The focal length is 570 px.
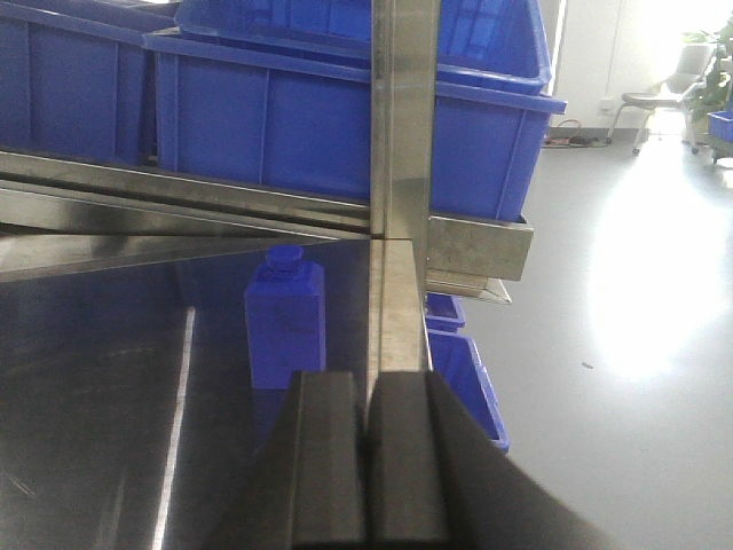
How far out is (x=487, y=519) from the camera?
0.070 metres

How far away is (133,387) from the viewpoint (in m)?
0.366

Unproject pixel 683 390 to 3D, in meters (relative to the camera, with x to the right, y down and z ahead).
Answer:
(0.876, 0.369, 1.591)

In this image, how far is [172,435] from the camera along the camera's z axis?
325mm

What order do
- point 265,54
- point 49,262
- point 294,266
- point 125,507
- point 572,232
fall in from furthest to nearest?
1. point 572,232
2. point 265,54
3. point 49,262
4. point 294,266
5. point 125,507

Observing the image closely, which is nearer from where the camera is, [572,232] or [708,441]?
[708,441]

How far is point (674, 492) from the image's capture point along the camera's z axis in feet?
4.161

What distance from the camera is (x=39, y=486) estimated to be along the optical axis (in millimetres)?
288

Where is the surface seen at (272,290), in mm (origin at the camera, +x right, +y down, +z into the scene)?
(-58, 20, 344)

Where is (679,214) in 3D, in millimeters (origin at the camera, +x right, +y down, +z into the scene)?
(1562, -214, 2865)

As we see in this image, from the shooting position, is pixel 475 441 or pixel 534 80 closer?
pixel 475 441

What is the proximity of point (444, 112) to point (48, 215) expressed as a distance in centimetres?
45.0

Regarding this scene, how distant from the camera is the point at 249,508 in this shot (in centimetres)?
7.7

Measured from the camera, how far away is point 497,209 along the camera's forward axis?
26.70 inches

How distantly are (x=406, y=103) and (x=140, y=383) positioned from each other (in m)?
0.358

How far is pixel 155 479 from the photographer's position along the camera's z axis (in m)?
0.295

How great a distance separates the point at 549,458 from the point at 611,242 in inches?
57.83

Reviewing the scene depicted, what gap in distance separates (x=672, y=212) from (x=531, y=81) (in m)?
2.653

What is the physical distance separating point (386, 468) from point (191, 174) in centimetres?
62.4

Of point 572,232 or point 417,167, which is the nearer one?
point 417,167

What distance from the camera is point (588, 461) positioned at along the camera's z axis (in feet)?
4.429

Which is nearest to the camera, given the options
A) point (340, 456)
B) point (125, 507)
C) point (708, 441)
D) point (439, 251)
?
point (340, 456)

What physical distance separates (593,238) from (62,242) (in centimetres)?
241.9
